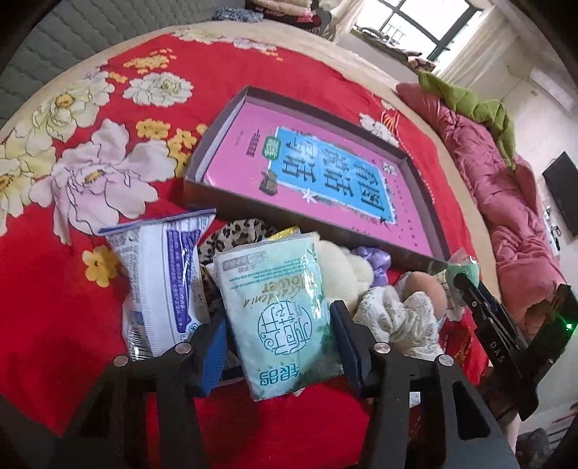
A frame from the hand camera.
### If two balls were rolled at equal speed straight from the camera, one to the peach sponge and one to the white-and-blue packet at pixel (163, 281), which object would be hit later, the white-and-blue packet at pixel (163, 281) or the peach sponge?
A. the white-and-blue packet
B. the peach sponge
B. the peach sponge

### Suppose someone insists the peach sponge is not closer to the camera than the white-and-blue packet at pixel (163, 281). Are they right or wrong?
A. wrong
B. right
B. right

### Measured horizontally, which is nearer the left border of the photo: the peach sponge or the white-and-blue packet at pixel (163, 281)?
A. the peach sponge
B. the white-and-blue packet
B. the white-and-blue packet

### Between the claim that the peach sponge is further left than the white-and-blue packet at pixel (163, 281) and the claim that the white-and-blue packet at pixel (163, 281) is further left than the peach sponge, which is mistaken, the first claim or the second claim?
A. the first claim
B. the second claim
A. the first claim

